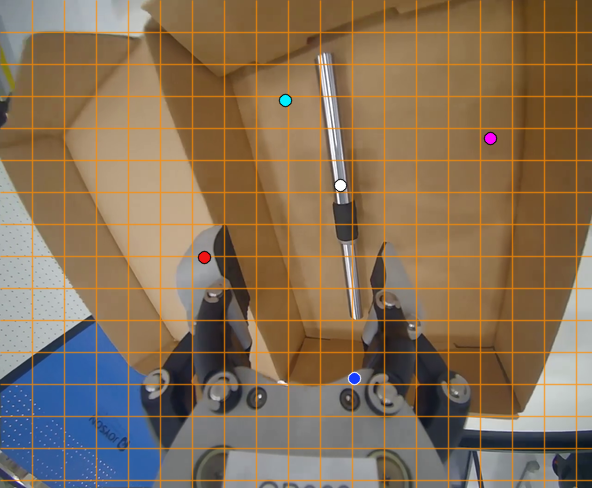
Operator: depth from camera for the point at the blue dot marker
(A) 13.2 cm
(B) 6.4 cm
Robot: B
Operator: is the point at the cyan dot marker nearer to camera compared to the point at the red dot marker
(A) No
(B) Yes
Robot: A
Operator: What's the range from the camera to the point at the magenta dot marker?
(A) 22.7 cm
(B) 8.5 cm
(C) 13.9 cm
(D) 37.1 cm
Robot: C
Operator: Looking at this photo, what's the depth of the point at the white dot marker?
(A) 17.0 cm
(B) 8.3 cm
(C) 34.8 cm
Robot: A
